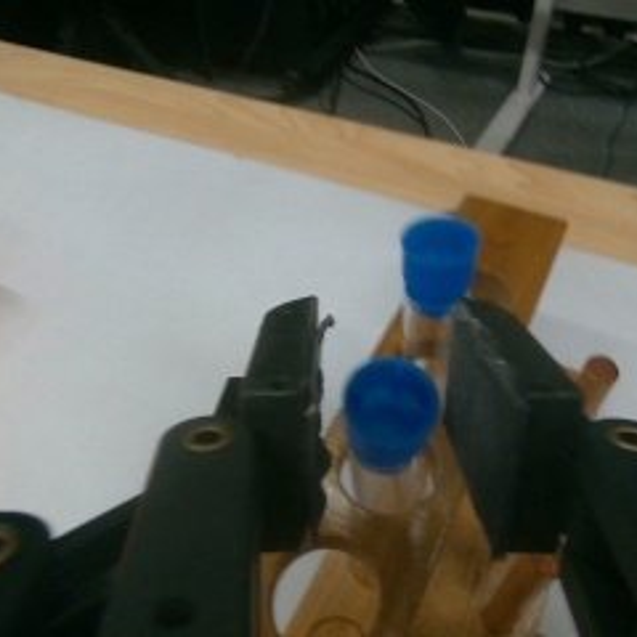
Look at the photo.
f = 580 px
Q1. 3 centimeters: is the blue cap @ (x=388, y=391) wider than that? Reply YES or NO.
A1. NO

